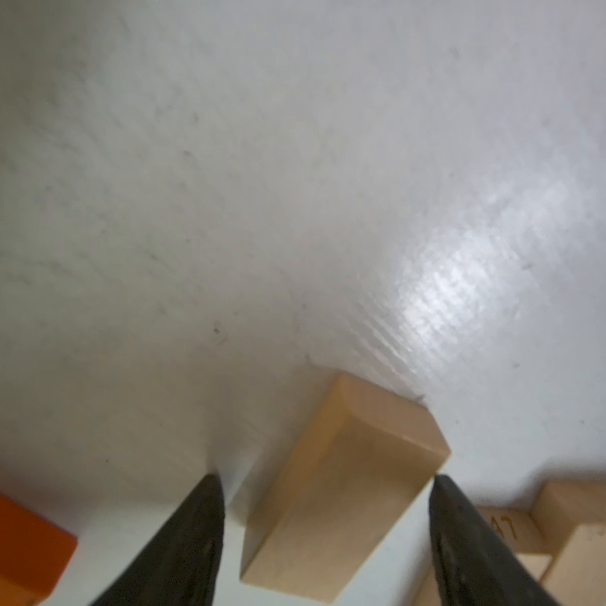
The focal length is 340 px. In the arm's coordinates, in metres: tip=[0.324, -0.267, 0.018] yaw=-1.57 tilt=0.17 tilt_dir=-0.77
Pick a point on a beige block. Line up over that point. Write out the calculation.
Beige block: pixel (597, 524)
Spot straight below the gripper: (326, 492)
Gap right in the picture ≈ 0.075 m
Gap up in the picture ≈ -0.008 m
Picture right, in the arm's axes = (cos(yaw), sin(yaw)) = (cos(-1.57), sin(-1.57)) = (0.001, -1.000)
Picture up, in the arm's axes = (-sin(yaw), cos(yaw)) = (1.000, 0.001)
Move = gap right × picture right + gap up × picture up = 0.075 × (0.001, -1.000) + (-0.008) × (1.000, 0.001) = (-0.008, -0.075) m
New position = tip + move = (0.324, -0.267) + (-0.008, -0.075) = (0.316, -0.342) m
Length of the move = √((-0.008)² + (-0.075)²) = 0.075 m
Lined up before the move (within 0.02 m)? 0.075 ≥ 0.02, so no
